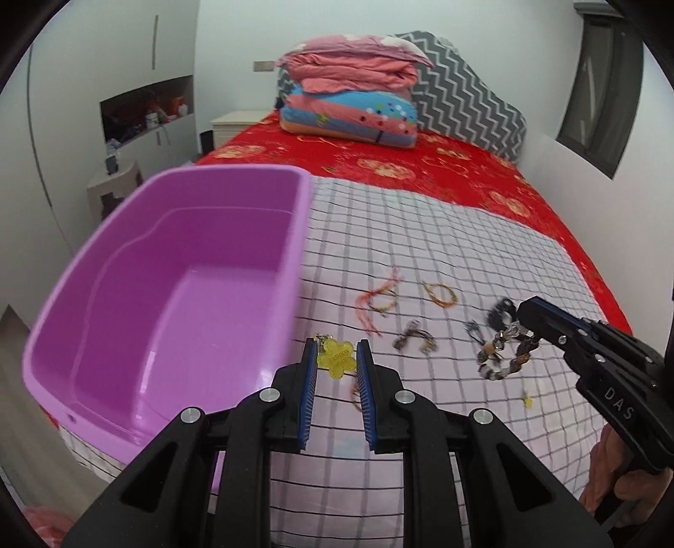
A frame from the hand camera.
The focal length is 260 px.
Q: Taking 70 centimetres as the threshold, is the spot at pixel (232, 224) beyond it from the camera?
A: no
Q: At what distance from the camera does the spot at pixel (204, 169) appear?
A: 31.0 centimetres
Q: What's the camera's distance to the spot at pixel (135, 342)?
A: 26.8 centimetres
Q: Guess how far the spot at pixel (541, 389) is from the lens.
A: 33.2 centimetres
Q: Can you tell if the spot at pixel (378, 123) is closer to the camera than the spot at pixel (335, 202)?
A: no
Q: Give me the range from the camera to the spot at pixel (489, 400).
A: 31.7 centimetres
